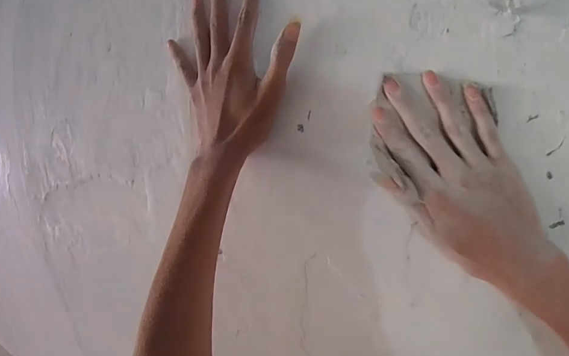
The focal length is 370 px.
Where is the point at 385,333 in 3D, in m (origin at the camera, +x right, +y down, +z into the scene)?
(0.100, 0.159, 0.348)

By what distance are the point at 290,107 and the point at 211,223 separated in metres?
0.121

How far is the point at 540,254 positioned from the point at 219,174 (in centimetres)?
25.7

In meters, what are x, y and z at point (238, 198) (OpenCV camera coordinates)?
(-0.048, 0.019, 0.383)

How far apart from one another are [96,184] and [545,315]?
563 millimetres

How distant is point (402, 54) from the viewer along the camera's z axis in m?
0.279

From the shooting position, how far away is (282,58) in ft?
1.010

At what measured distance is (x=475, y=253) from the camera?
242 millimetres

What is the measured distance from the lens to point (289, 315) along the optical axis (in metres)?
0.394

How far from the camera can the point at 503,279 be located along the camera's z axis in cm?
22.5

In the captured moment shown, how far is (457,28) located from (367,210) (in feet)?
0.574

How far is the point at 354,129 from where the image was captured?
0.313 m

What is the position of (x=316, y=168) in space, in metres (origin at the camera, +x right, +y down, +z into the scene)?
(0.029, -0.009, 0.336)

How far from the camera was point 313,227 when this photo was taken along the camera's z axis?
0.352 m

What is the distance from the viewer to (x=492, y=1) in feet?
0.767

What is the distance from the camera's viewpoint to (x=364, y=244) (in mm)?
332

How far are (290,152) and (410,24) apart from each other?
0.502 ft
